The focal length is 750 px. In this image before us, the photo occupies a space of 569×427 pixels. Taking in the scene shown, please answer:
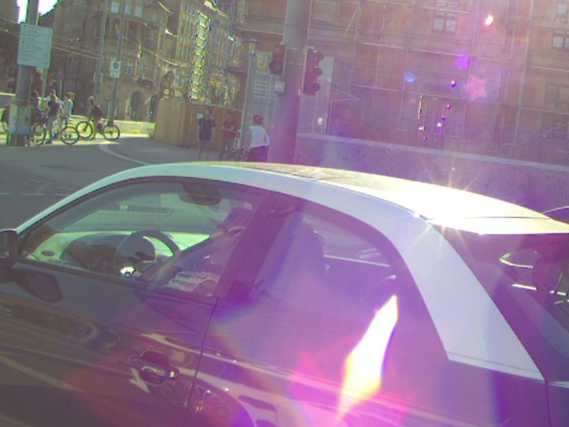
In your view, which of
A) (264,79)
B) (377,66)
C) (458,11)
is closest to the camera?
(264,79)

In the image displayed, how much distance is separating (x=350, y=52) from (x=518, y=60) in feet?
27.9

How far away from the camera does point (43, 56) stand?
25.9 metres

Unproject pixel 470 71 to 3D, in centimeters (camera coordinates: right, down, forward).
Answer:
(911, -665, 3566)

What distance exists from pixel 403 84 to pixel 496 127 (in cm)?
515

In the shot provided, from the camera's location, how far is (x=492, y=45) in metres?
35.5

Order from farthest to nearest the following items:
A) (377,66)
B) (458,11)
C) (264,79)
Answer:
(377,66) → (458,11) → (264,79)

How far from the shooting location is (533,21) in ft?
117

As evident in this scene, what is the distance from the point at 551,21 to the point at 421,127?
331 inches

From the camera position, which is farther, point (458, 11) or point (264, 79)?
point (458, 11)

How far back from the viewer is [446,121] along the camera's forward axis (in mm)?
42496

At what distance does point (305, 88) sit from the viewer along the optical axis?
13738mm

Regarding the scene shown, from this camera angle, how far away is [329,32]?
37.9m

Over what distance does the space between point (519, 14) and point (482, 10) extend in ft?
6.78

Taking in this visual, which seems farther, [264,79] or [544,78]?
[544,78]

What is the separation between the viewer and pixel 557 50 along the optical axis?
35.9 meters

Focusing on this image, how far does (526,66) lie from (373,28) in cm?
785

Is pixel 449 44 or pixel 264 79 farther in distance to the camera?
pixel 449 44

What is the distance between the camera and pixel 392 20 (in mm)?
36517

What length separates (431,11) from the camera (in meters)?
35.3

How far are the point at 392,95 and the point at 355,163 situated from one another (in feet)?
54.8

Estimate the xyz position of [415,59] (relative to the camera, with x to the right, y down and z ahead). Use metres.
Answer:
(6.50, -7.30, 36.38)

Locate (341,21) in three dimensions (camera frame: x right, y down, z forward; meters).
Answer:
(2.93, -9.32, 37.83)
